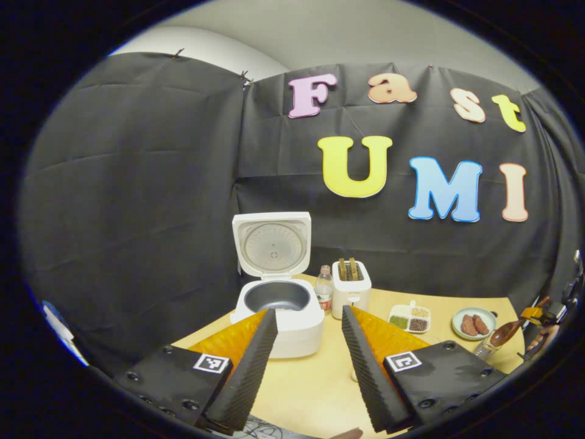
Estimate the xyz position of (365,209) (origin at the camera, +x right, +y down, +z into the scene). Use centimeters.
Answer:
(33.8, -5.5, 86.0)

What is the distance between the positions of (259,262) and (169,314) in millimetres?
663

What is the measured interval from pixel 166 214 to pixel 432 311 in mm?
1286

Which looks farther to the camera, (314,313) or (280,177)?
(280,177)

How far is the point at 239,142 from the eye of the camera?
118.7cm

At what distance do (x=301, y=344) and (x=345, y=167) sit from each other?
0.828 meters

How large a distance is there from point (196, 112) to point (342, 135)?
82.2cm

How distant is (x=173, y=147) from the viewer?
781 mm

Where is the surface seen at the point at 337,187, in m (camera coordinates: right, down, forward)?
(0.215, -0.175, 0.899)

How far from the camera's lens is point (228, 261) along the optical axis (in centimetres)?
113.8

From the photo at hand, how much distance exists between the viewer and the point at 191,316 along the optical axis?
0.868 metres

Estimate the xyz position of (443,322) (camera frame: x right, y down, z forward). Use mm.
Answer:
(567, 451, 469)

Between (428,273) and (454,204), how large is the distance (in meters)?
0.395

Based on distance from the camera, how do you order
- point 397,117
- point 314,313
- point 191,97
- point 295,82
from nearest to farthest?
1. point 314,313
2. point 397,117
3. point 191,97
4. point 295,82

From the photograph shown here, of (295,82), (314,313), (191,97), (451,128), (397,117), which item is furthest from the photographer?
(295,82)

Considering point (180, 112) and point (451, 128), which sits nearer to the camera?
point (451, 128)

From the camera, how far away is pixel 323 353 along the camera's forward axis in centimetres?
47.1

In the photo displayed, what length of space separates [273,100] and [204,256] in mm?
1161

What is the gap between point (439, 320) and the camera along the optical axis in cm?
48.9

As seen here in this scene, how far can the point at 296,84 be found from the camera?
938mm

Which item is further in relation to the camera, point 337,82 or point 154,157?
point 337,82

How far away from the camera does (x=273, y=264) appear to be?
69.5 cm

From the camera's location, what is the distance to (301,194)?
3.294 ft
